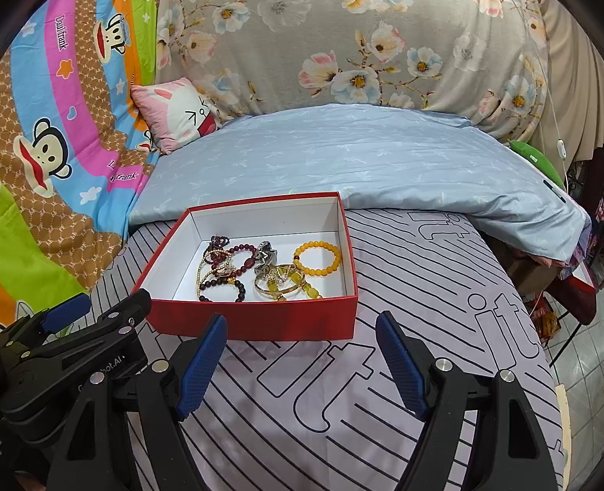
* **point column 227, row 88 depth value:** 91.4 cm
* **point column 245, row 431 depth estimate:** 15.7 cm
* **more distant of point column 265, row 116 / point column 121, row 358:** Point column 265, row 116
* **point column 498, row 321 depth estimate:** 19.5 cm
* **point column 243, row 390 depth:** 18.5 cm
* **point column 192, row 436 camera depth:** 14.8 cm
